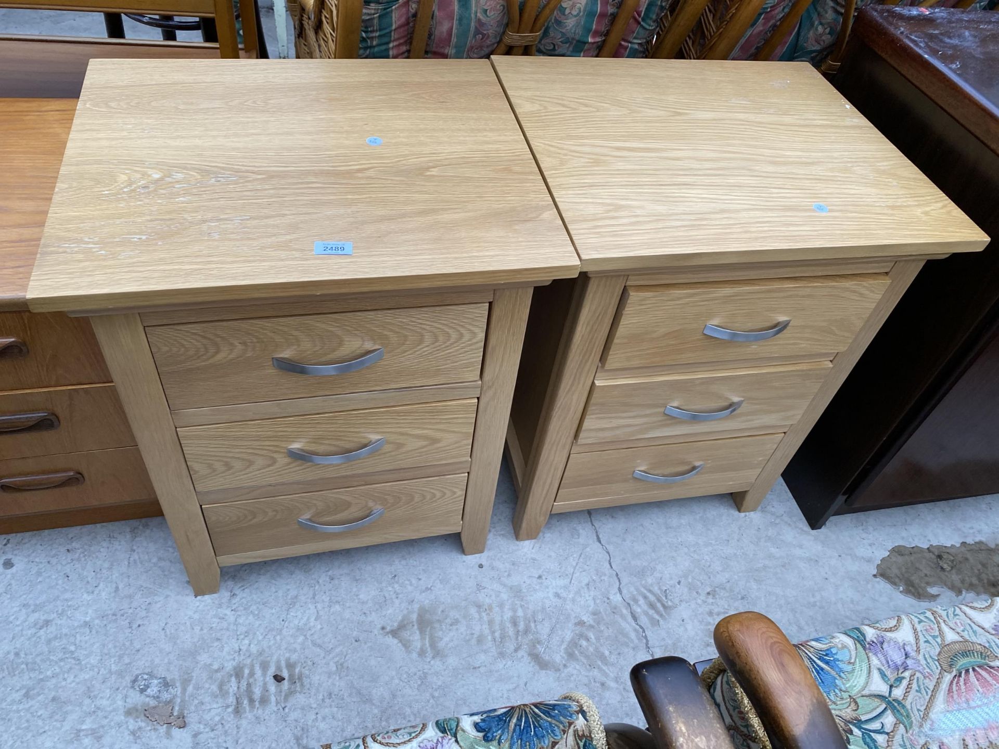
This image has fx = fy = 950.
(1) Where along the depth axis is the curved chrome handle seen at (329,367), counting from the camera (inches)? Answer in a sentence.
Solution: The curved chrome handle seen at (329,367) sits 39.6 inches from the camera.
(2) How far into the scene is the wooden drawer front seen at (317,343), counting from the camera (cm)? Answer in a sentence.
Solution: From the viewpoint of this photo, the wooden drawer front seen at (317,343) is 99.0 centimeters away.
